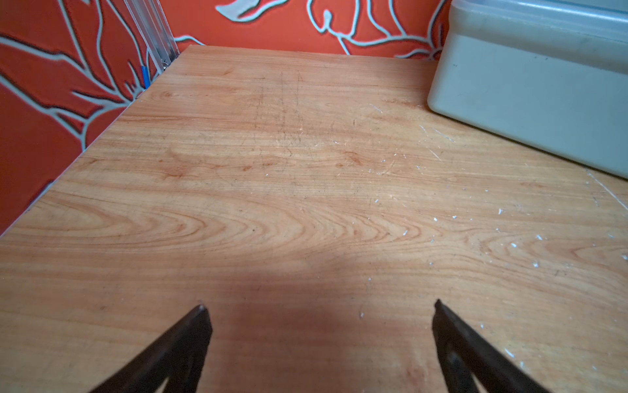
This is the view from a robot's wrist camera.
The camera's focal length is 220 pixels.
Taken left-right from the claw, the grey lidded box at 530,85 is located 215 mm to the right.
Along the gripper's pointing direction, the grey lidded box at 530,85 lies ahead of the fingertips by 180 mm.
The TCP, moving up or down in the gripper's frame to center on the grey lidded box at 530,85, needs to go 76 mm up.
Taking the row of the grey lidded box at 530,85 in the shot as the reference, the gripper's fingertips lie below it.
